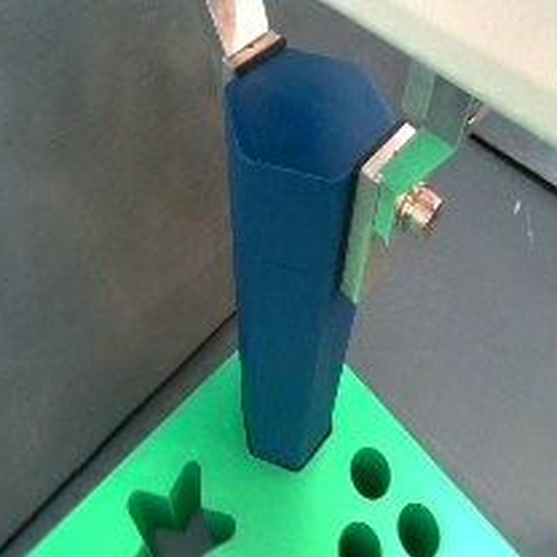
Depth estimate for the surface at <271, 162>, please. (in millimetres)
111 millimetres or so.
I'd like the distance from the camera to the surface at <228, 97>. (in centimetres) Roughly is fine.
13 centimetres.
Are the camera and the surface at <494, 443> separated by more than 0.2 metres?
Yes.
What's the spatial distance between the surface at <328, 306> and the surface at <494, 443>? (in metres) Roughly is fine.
approx 0.21 metres
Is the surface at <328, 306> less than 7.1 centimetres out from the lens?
No.
